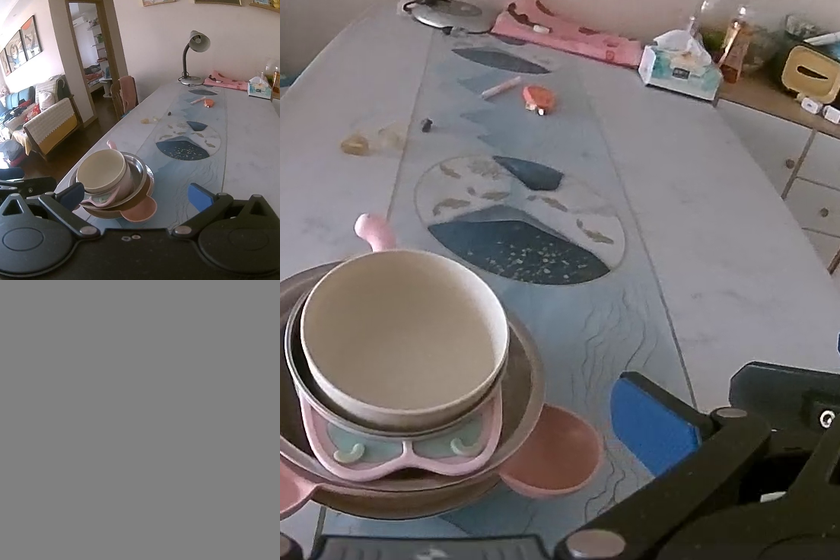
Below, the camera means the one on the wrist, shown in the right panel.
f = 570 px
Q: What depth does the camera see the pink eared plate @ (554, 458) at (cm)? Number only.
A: 35
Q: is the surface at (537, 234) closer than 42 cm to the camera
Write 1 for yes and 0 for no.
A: 0
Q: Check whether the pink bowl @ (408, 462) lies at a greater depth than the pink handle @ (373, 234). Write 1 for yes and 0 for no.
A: 0
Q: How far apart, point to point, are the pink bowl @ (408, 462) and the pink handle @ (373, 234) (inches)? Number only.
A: 6
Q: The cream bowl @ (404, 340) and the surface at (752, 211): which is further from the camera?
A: surface at (752, 211)
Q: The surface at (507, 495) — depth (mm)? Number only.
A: 382
